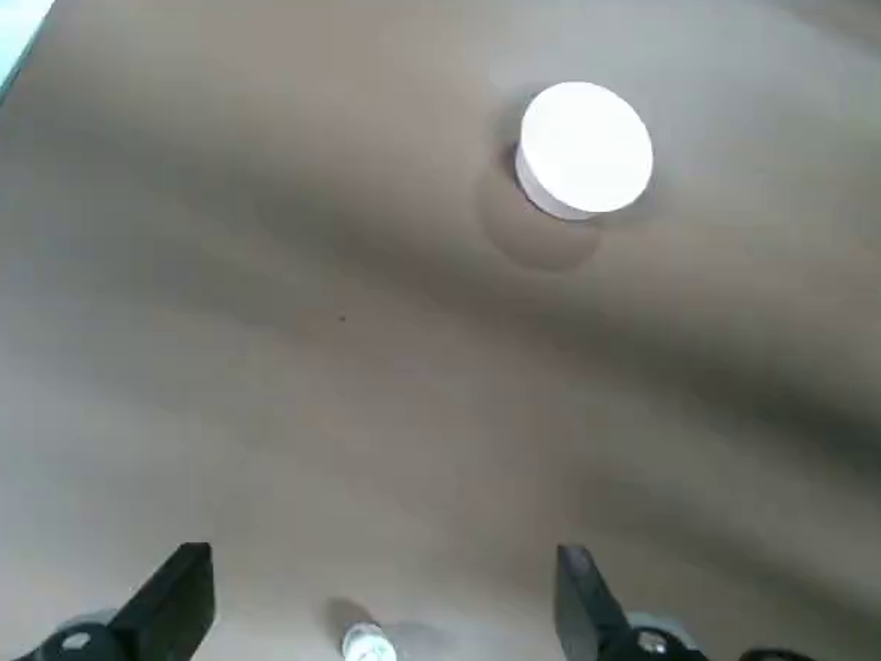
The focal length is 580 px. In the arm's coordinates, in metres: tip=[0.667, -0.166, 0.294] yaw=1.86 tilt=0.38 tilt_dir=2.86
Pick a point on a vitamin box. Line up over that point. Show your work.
Vitamin box: pixel (369, 657)
Going straight down, the gripper lands at: (334, 504)
Error right in the image ≈ 0.024 m
Error up in the image ≈ -0.096 m
Image right, in the arm's axes = (cos(yaw), sin(yaw)) = (cos(1.86), sin(1.86)) = (-0.285, 0.958)
Image up, in the arm's axes = (-sin(yaw), cos(yaw)) = (-0.958, -0.285)
Move = error right * image right + error up * image up = 0.024 * (-0.285, 0.958) + (-0.096) * (-0.958, -0.285) = (0.085, 0.050) m
Target = tip + move = (0.667, -0.166) + (0.085, 0.050) = (0.752, -0.116) m
Distance to move = sqrt(0.085^2 + 0.050^2) = 0.099 m
Lined up before the move (within 0.02 m)? 0.099 >= 0.02, so no
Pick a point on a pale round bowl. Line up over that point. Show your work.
Pale round bowl: pixel (583, 150)
Going straight down, the gripper lands at: (334, 504)
Error right in the image ≈ 0.198 m
Error up in the image ≈ 0.290 m
Image right, in the arm's axes = (cos(yaw), sin(yaw)) = (cos(1.86), sin(1.86)) = (-0.285, 0.958)
Image up, in the arm's axes = (-sin(yaw), cos(yaw)) = (-0.958, -0.285)
Move = error right * image right + error up * image up = 0.198 * (-0.285, 0.958) + 0.290 * (-0.958, -0.285) = (-0.334, 0.107) m
Target = tip + move = (0.667, -0.166) + (-0.334, 0.107) = (0.333, -0.059) m
Distance to move = sqrt((-0.334)^2 + 0.107^2) = 0.351 m
Lined up before the move (within 0.02 m)? 0.351 >= 0.02, so no
